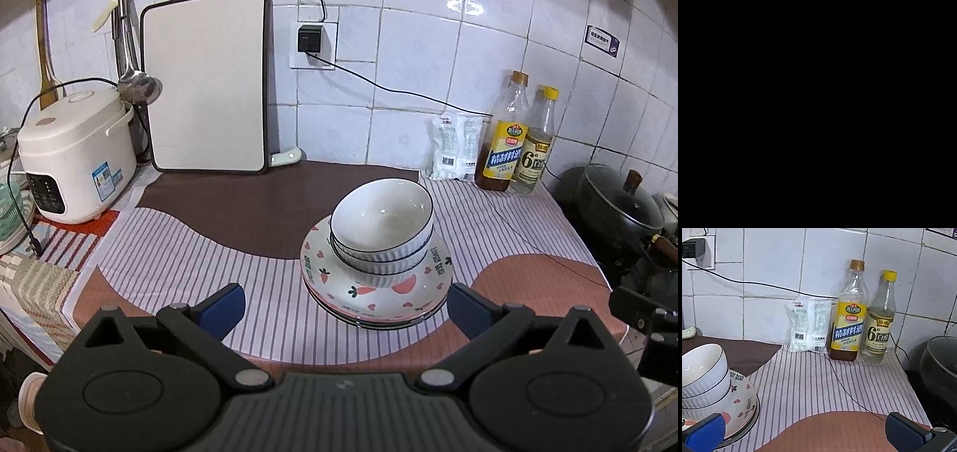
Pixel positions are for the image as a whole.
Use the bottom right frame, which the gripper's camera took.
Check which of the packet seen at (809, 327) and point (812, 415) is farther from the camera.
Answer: The packet seen at (809, 327).
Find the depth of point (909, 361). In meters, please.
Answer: 0.751 meters.
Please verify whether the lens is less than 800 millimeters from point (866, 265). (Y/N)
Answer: Y.
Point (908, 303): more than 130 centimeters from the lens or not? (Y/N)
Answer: N.
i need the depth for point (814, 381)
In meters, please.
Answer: 0.567 meters.
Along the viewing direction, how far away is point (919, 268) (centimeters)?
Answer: 61.8 centimeters.
